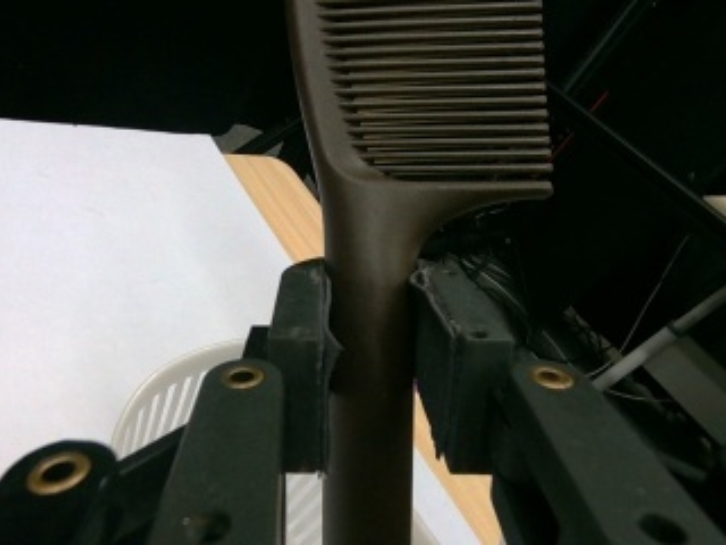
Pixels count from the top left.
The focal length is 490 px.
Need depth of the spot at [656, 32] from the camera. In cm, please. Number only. 131.9
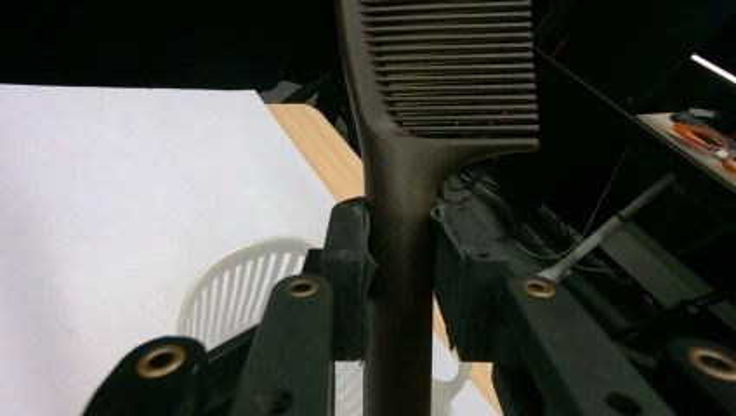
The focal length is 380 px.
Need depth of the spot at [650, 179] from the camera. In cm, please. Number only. 128.1
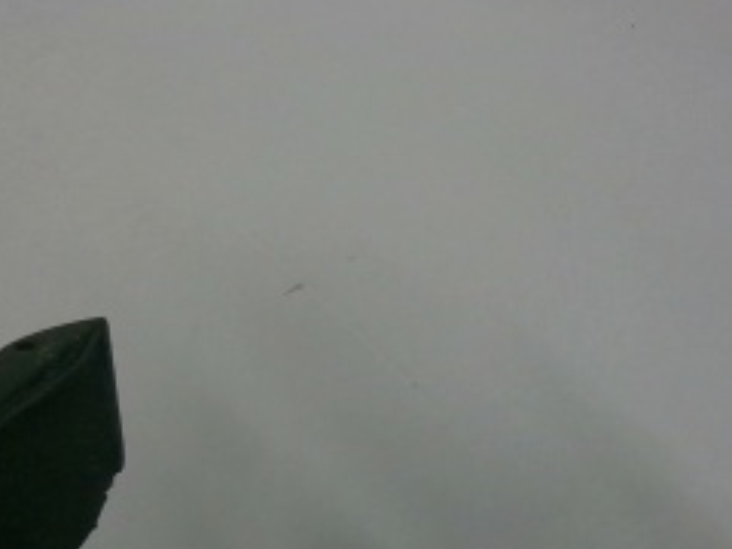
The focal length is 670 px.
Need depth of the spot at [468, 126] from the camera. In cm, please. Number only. 22.8
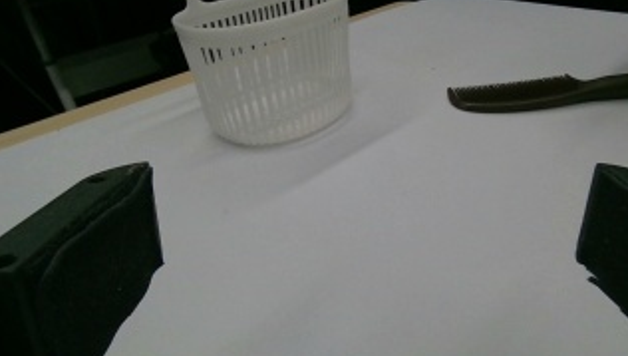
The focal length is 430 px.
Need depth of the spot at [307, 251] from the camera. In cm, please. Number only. 23.8
